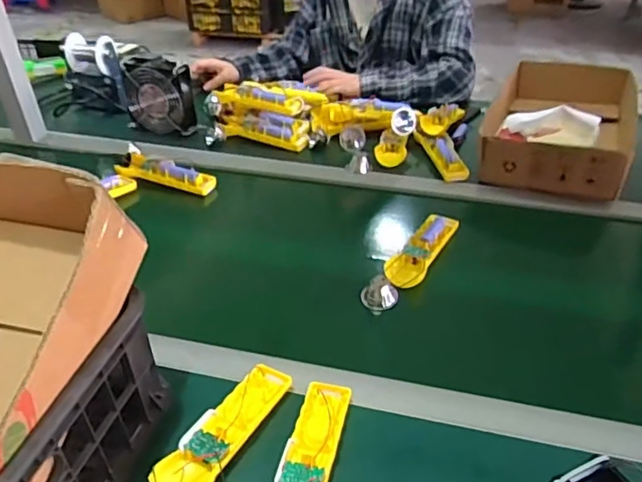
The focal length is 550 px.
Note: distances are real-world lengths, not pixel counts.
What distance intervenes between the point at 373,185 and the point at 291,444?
1.837 ft

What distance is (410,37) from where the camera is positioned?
127.0cm

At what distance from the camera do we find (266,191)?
1554mm

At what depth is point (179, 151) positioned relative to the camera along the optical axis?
3.073ft

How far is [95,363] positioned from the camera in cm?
41.6

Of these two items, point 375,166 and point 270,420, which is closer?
point 270,420

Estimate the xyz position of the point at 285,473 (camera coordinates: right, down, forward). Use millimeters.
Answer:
(-31, 200, 451)

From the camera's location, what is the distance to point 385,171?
949 mm

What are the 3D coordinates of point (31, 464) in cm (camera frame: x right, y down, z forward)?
(-19.7, 15.2, 35.8)

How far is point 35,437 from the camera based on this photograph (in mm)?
363

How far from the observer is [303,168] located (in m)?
0.959

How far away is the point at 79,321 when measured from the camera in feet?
1.353

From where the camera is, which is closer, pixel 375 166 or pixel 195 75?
pixel 375 166

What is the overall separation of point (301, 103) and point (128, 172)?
343 millimetres

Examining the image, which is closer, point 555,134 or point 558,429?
point 558,429

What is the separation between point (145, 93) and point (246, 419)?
703 millimetres

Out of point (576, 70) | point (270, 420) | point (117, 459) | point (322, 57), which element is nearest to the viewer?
point (117, 459)

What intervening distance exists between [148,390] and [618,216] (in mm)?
760

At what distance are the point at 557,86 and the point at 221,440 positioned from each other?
3.427 feet

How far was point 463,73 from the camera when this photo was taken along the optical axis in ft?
3.819

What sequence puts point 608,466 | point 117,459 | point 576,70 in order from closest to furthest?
point 608,466 < point 117,459 < point 576,70

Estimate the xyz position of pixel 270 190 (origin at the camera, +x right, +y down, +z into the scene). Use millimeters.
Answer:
(-139, -130, 1539)

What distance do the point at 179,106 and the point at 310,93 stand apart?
237mm
